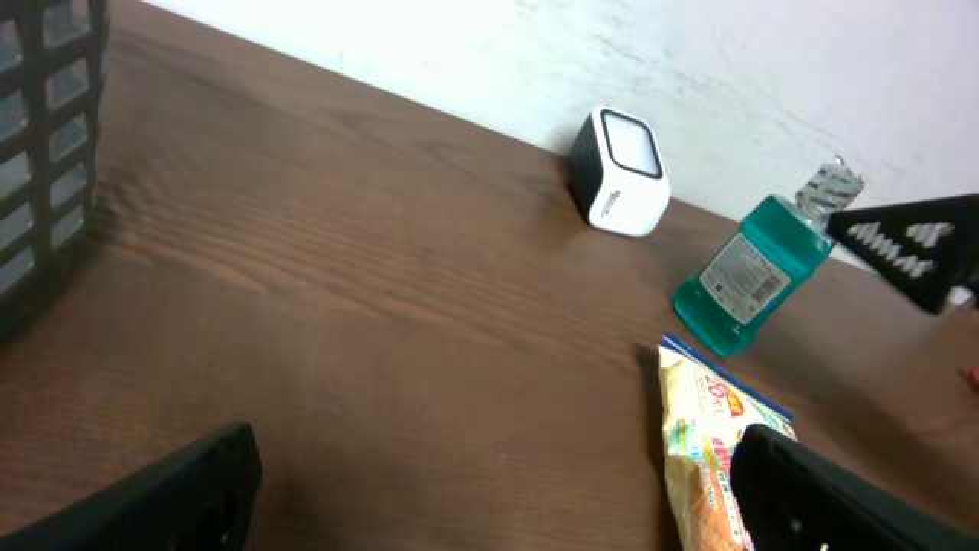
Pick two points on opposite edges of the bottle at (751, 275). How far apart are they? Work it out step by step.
True span ≈ 17.4 cm
Edge pixels: (696, 336), (849, 171)
Span in pixels = sqrt((849 - 696)^2 + (336 - 171)^2) = 225 px
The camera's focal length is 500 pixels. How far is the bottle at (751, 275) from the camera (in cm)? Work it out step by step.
Distance from the camera = focal length * true span / span in pixels = 500 * 17.4 / 225 = 38.7 cm
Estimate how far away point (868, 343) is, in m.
0.600
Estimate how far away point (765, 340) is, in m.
0.499
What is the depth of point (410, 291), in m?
0.345
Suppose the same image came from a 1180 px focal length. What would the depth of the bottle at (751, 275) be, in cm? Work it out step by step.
Distance from the camera = focal length * true span / span in pixels = 1180 * 17.4 / 225 = 91.3 cm
